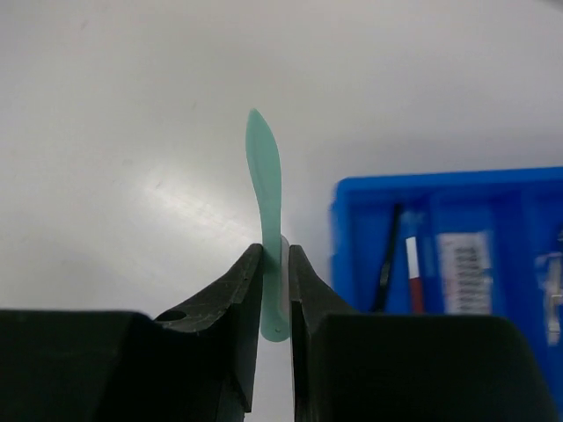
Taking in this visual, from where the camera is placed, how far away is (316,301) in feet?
0.280

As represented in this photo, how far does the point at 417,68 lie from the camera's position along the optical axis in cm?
39.5

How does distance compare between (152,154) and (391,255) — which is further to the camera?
(152,154)

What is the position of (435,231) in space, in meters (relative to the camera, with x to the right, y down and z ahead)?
(0.141, 0.022, 0.332)

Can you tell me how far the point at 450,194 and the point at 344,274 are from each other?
4.82 inches

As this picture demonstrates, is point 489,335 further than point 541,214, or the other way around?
point 541,214

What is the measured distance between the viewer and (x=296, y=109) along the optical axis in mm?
388

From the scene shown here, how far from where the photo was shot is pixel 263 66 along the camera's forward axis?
1.305 feet

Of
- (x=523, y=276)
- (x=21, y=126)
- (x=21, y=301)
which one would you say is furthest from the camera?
(x=21, y=126)

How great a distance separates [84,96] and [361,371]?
0.460 meters

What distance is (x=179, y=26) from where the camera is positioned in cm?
40.7

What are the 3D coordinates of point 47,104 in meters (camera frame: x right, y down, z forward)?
(-0.278, -0.120, 0.392)

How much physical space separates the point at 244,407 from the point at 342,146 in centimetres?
31.9

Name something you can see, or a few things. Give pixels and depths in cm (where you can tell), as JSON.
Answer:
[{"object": "red-and-white pencil", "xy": [413, 281], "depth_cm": 34.9}, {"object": "white card", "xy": [464, 261], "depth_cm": 35.2}, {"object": "pale-green spatula", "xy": [262, 167]}, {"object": "blue tray", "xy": [347, 211]}]

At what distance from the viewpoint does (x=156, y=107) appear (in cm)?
39.1

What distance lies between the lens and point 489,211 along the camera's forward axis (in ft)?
1.186

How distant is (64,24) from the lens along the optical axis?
409mm

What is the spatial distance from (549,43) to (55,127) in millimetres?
577
